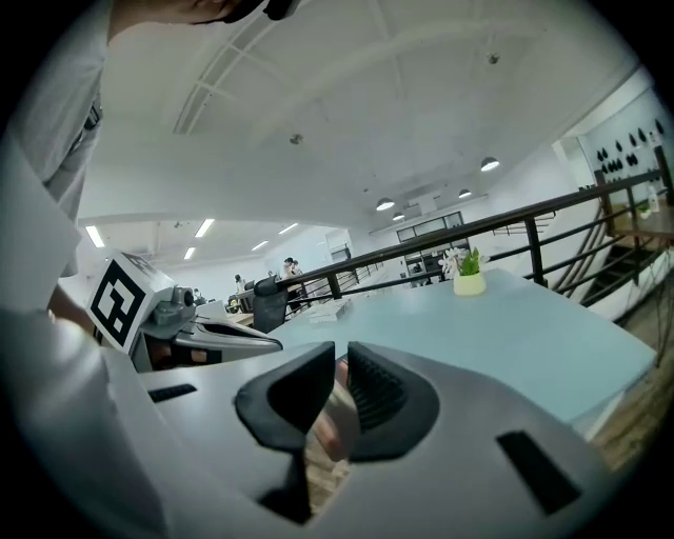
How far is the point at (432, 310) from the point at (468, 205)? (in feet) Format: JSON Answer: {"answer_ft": 26.3}
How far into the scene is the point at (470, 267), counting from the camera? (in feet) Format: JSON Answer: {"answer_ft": 1.7}
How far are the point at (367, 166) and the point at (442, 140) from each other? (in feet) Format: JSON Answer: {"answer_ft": 7.3}
